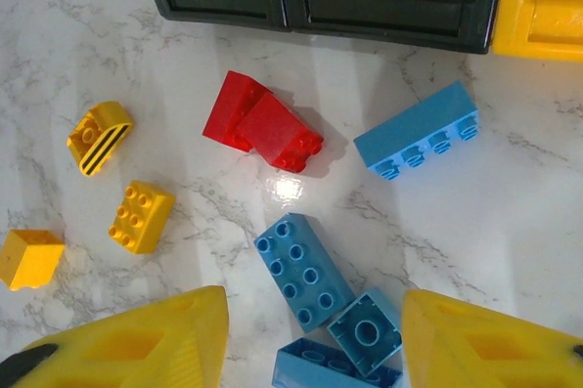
Operator: I'm trying to aim at the long blue lego at pixel (444, 117) — tell me the sideways and up/down shift.
Robot: 6.5 centimeters to the right, then 0.9 centimeters up.
Operator: How far are the tips of the gripper jaws from the blue studded lego at pixel (311, 283)?
Robot: 12.7 centimeters.
Operator: Would the long blue lego at pixel (444, 117) remain out ahead of the end effector after it moves 8 centimeters forward? True or false?
Robot: True.
Operator: Along the approach axis, how far is the yellow lego at pixel (31, 253) ahead of the jaws?
Robot: 18.4 centimeters.
